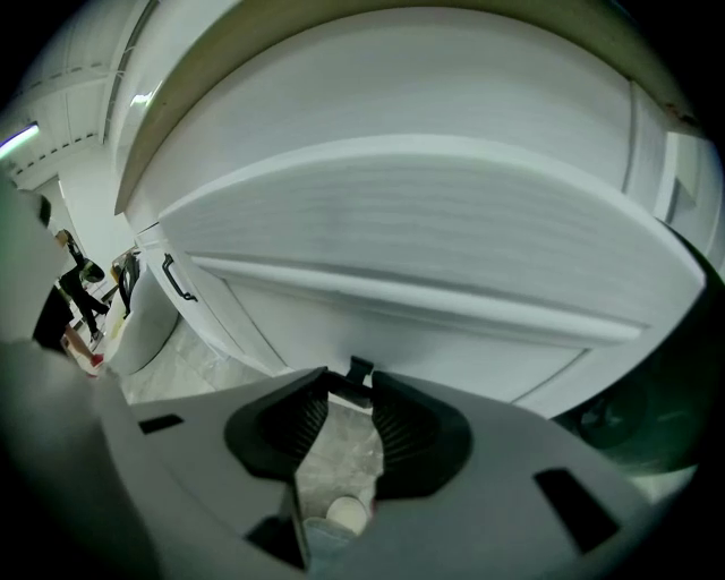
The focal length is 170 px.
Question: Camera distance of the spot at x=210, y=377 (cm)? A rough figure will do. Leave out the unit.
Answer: 61

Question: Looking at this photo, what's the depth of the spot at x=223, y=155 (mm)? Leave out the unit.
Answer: 90

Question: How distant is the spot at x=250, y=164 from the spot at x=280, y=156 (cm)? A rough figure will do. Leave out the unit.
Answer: 3

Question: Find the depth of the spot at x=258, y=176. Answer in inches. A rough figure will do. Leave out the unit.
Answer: 3

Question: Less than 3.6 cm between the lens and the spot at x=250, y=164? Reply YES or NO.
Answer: NO.

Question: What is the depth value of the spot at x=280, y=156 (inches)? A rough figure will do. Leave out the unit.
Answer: 3

